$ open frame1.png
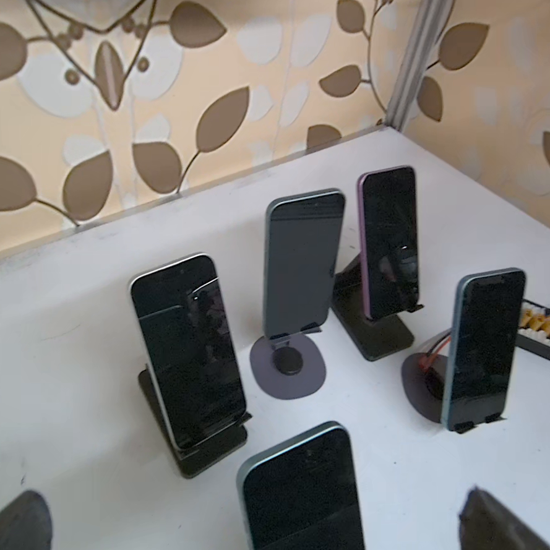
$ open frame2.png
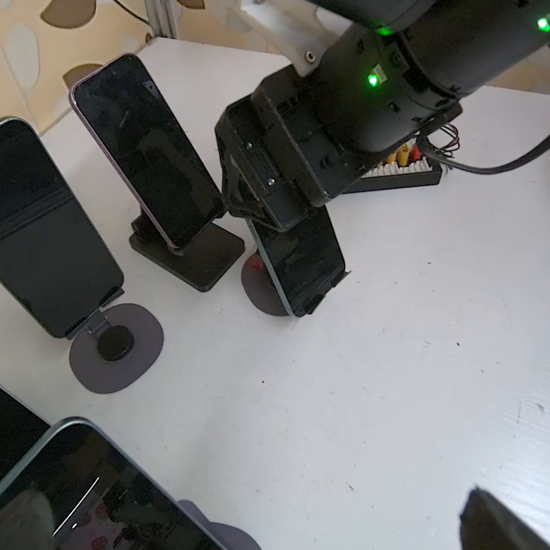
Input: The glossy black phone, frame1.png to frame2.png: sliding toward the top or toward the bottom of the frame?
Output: Toward the top.
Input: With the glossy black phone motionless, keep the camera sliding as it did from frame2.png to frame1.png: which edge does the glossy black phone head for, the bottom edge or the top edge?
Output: The bottom edge.
